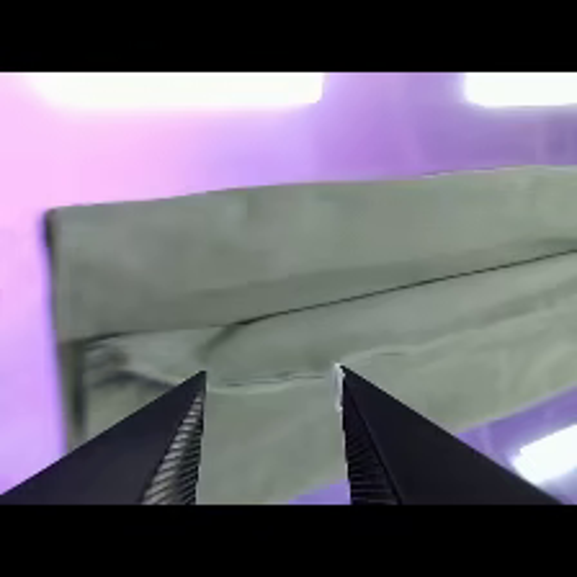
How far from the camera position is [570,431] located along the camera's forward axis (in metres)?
0.572

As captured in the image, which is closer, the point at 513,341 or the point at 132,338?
the point at 132,338

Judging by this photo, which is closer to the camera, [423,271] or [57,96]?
[57,96]

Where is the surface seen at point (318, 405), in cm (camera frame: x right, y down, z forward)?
(3.3, 7.2, 41.4)

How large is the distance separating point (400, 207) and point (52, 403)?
0.252 meters

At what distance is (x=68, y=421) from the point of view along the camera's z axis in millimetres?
338

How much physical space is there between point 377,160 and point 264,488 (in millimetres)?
227

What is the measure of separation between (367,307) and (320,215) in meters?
0.075

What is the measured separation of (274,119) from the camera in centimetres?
36.6

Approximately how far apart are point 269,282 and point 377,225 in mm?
88

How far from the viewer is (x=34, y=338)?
1.059 feet

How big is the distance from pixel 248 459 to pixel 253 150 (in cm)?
19.2

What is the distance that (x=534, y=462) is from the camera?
0.553m

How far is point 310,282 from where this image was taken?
393 mm

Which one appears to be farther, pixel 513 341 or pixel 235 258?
pixel 513 341

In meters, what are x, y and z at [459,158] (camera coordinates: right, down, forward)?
(0.136, -0.100, 0.443)

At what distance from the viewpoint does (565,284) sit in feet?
1.705

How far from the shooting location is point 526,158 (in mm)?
475

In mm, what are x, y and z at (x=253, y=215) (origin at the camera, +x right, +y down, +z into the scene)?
(-9, -49, 366)

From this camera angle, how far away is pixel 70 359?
1.087 ft

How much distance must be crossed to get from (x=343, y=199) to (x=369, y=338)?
0.098m
